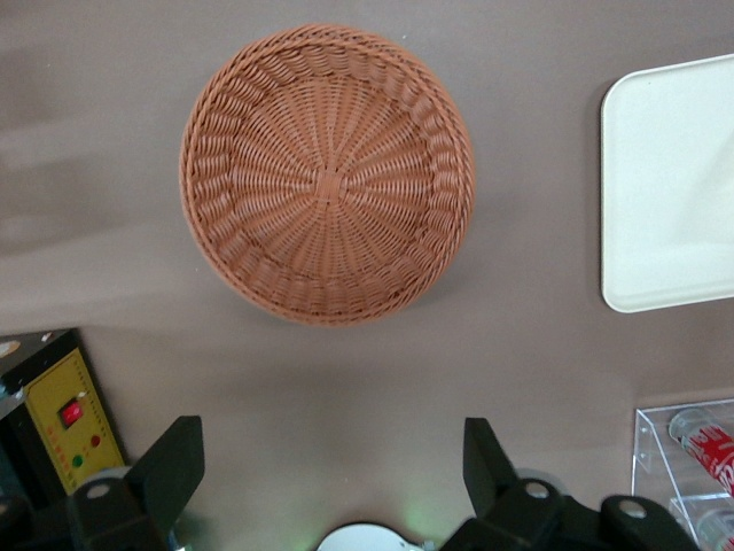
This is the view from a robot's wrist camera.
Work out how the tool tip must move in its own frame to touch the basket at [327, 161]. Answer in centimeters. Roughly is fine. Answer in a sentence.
Reaching the basket at [327, 161] means the fingers travel 3 cm left, 13 cm up and 33 cm forward.
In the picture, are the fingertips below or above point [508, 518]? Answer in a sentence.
In the picture, the fingertips are above point [508, 518].
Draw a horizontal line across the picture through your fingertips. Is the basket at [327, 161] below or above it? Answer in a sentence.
In the picture, the basket at [327, 161] is above the fingertips.
